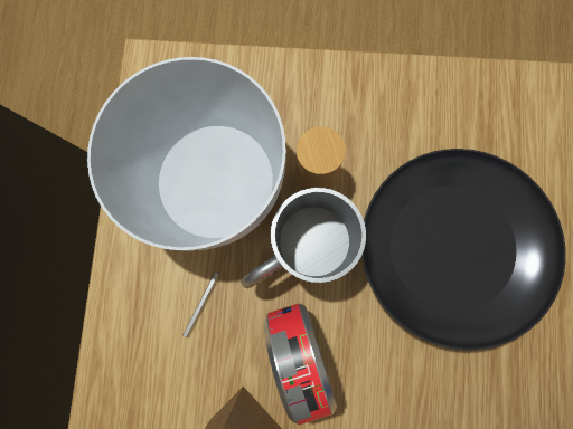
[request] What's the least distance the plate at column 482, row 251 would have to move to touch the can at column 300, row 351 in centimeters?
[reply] Approximately 5.7 cm.
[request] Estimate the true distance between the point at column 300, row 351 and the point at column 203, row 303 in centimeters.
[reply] Approximately 12.0 cm.
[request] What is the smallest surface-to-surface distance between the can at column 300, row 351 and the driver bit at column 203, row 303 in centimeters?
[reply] Approximately 6.3 cm.
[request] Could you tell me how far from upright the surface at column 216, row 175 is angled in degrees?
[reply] Approximately 90 degrees.
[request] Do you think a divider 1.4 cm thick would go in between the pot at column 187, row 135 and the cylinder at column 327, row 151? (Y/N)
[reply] N.
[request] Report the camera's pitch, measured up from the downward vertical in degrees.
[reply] Approximately 8 degrees.
